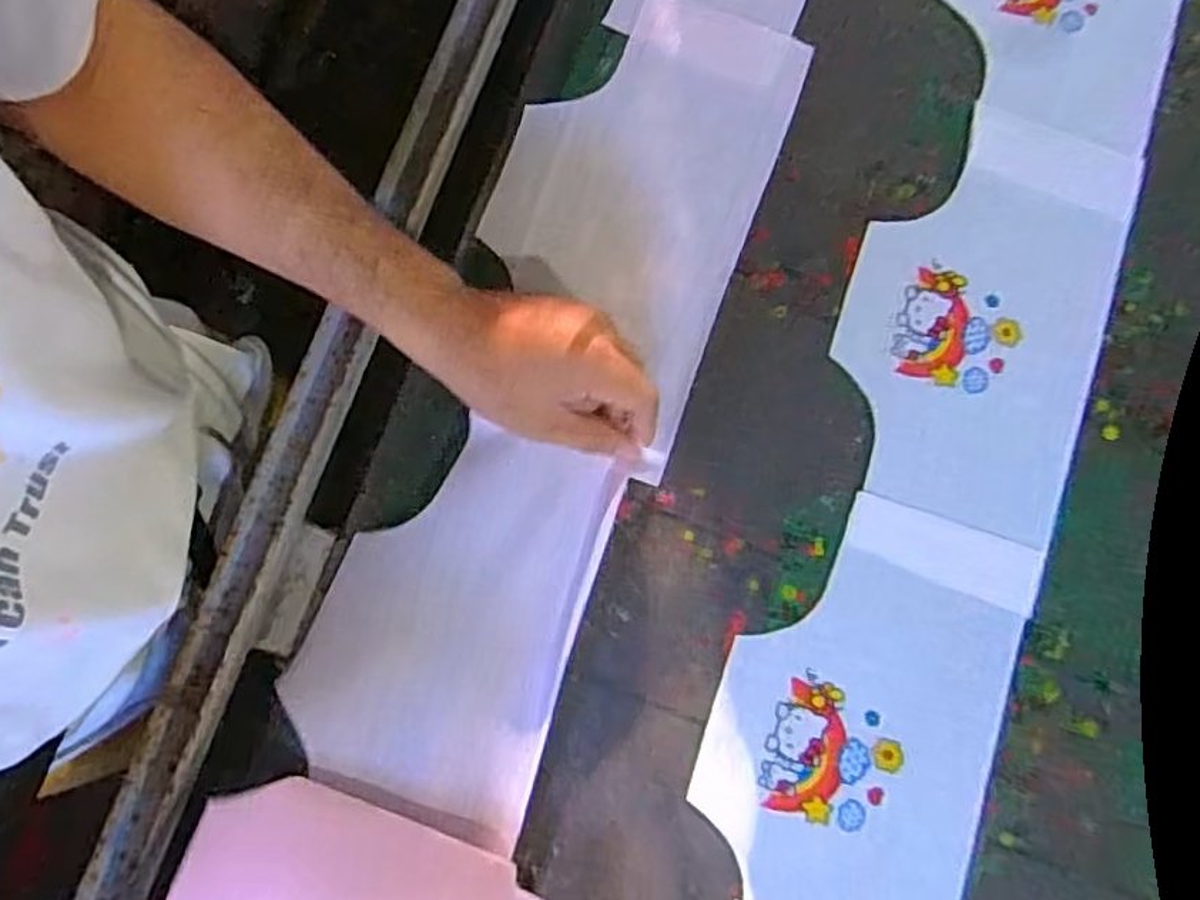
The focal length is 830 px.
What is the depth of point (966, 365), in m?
0.544
